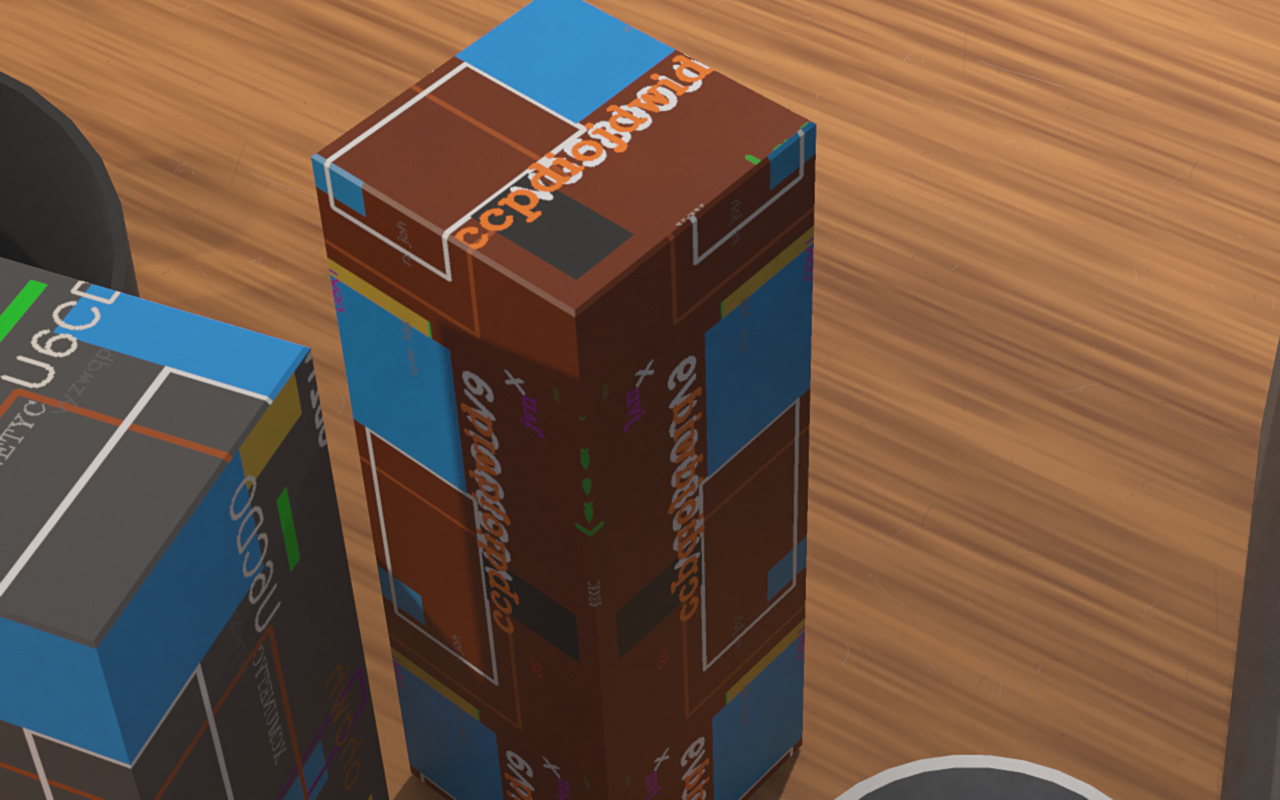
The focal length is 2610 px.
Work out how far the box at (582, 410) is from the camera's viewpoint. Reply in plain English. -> The distance between the camera and the box at (582, 410) comes out to 477 mm.
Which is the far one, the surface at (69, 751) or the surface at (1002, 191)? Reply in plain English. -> Between the surface at (1002, 191) and the surface at (69, 751), the one that lies farther from the camera is the surface at (1002, 191).
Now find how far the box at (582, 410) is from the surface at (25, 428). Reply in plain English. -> The direct distance between the surface at (25, 428) and the box at (582, 410) works out to 101 mm.
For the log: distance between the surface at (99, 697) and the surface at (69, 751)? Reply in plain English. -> The surface at (99, 697) and the surface at (69, 751) sit about 22 mm from each other.
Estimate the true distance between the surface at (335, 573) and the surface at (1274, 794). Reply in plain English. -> The surface at (335, 573) and the surface at (1274, 794) sit about 175 mm from each other.
